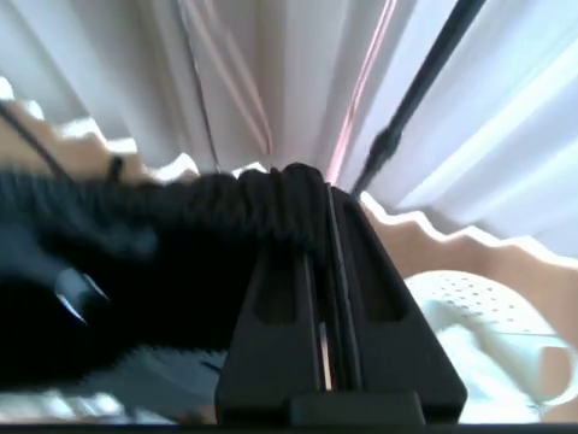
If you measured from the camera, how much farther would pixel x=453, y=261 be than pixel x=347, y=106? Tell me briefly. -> Close to 51.7 centimetres.
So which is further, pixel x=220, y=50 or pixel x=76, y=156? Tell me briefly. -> Pixel x=76, y=156.
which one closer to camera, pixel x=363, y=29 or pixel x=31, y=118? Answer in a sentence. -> It's pixel x=363, y=29.
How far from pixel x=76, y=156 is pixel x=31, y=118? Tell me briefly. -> 20.3 centimetres
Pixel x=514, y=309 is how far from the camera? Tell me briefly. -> Around 101.3 centimetres.
